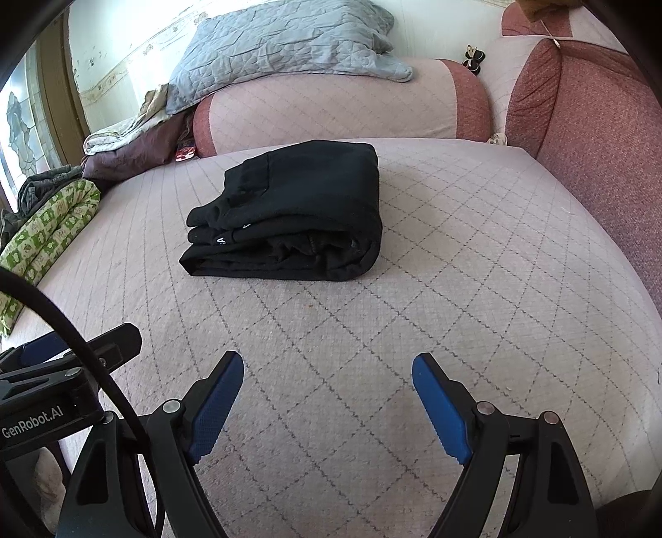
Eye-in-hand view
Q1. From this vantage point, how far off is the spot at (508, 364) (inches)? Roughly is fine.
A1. 5 in

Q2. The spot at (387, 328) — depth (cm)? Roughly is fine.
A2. 16 cm

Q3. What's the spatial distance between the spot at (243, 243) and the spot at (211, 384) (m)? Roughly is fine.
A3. 0.14 m

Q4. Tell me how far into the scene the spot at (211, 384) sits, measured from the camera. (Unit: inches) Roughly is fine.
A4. 3 in

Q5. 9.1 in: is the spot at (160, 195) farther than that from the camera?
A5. Yes

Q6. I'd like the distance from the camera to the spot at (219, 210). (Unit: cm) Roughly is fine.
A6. 20 cm

